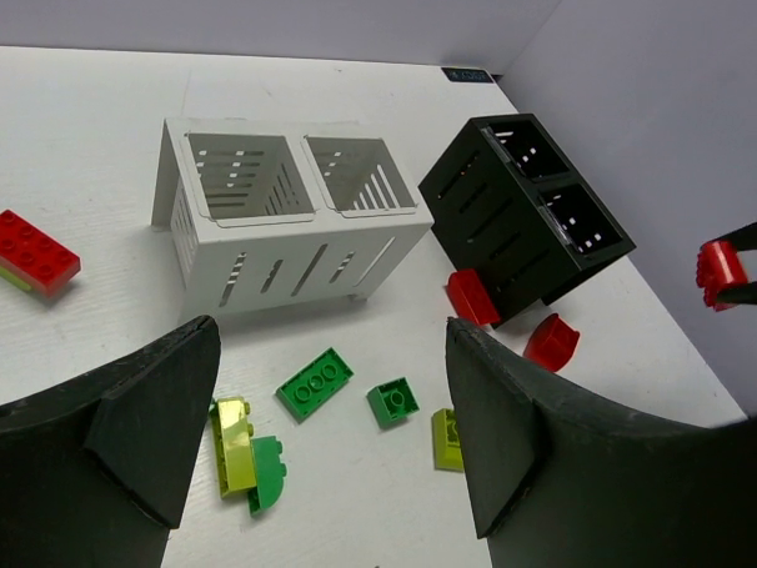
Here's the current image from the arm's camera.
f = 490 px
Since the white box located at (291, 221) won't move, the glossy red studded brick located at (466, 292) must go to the left in the image to meet it.
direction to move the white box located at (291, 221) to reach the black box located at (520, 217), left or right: right
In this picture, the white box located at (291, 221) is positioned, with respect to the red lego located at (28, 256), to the right.
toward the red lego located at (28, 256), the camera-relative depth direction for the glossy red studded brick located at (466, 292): closer
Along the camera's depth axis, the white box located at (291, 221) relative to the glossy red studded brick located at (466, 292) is closer.
